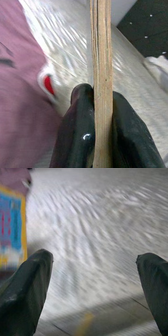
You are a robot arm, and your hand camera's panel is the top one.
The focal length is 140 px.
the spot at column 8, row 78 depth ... 18 centimeters
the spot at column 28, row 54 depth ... 29 centimeters
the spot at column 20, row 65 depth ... 25 centimeters
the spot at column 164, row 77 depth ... 108 centimeters
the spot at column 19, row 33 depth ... 32 centimeters
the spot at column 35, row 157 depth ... 16 centimeters
